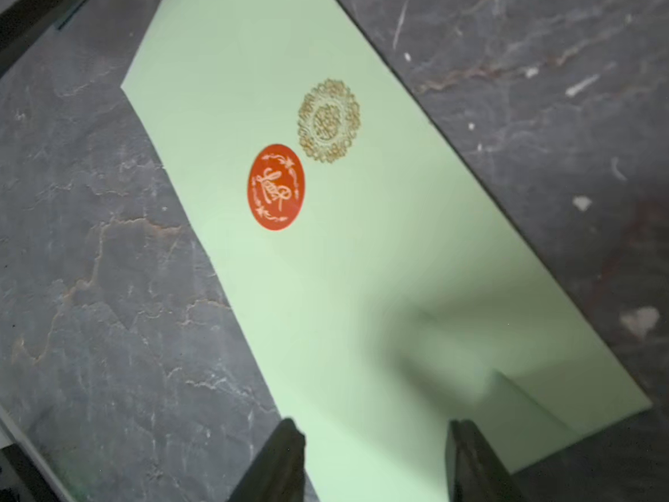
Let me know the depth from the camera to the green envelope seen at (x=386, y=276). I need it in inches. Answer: Around 4.7 in
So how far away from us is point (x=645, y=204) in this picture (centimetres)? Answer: Around 7.6 cm
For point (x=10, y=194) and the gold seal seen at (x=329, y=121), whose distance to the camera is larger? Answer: Point (x=10, y=194)
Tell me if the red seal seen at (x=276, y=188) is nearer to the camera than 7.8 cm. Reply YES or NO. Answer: NO
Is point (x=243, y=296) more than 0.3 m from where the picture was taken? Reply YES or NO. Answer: NO
